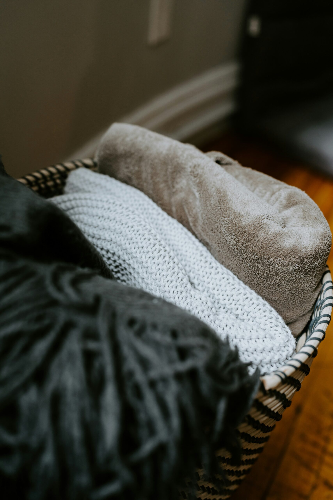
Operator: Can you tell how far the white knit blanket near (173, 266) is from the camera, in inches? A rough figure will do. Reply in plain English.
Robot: Seen from the camera, the white knit blanket near (173, 266) lies at a depth of 25 inches.
